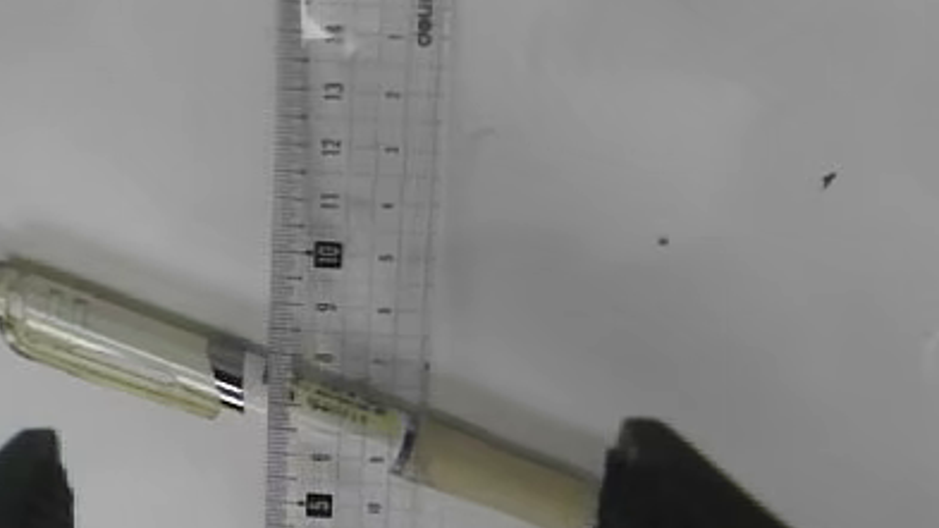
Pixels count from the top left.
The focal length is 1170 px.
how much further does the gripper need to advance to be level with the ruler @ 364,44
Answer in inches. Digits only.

3.9

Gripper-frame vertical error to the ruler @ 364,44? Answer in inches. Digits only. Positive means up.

+0.6

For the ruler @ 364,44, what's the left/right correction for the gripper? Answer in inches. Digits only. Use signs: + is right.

+0.3

